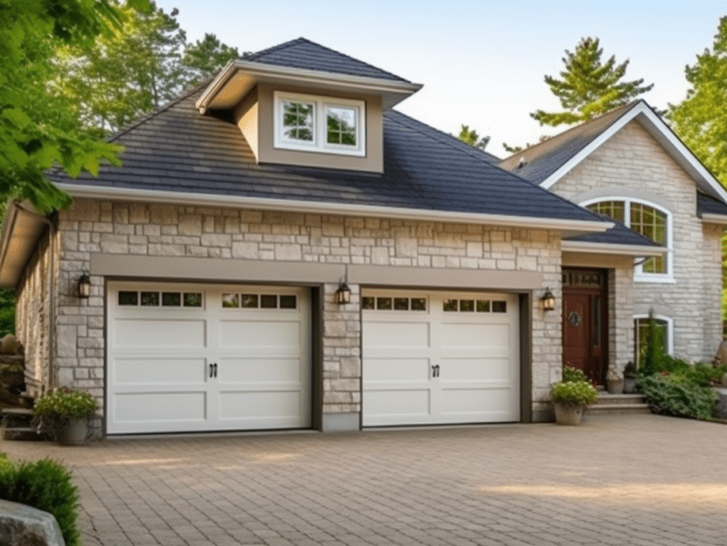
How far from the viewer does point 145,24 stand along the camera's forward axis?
134 feet

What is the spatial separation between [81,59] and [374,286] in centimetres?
2725

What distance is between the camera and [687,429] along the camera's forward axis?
1590 cm

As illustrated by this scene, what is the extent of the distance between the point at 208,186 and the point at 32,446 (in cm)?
441

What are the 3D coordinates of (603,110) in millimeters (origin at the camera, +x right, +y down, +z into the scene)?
(11653, -7874, 46934)

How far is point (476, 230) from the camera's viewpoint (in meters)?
16.2

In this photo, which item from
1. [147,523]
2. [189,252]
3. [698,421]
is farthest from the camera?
[698,421]

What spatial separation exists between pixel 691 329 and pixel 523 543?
54.2 ft

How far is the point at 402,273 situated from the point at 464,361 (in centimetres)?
200

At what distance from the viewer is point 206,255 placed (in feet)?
47.6

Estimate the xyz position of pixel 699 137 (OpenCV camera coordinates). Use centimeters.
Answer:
(1375, -553, 3956)

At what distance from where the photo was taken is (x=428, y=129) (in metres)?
19.3

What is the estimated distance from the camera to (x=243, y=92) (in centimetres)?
1639

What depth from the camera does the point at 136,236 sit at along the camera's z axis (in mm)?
14175

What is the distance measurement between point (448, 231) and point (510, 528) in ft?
29.3

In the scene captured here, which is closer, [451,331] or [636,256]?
[451,331]

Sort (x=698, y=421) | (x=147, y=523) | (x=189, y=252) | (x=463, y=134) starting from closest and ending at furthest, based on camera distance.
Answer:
1. (x=147, y=523)
2. (x=189, y=252)
3. (x=698, y=421)
4. (x=463, y=134)

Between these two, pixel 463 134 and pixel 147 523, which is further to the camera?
pixel 463 134

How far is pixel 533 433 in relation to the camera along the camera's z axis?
14914 millimetres

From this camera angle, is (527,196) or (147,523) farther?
(527,196)

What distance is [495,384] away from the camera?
16572mm

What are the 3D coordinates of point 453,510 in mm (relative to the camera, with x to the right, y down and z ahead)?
(764, 2014, 8241)

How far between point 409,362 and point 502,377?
1809 millimetres
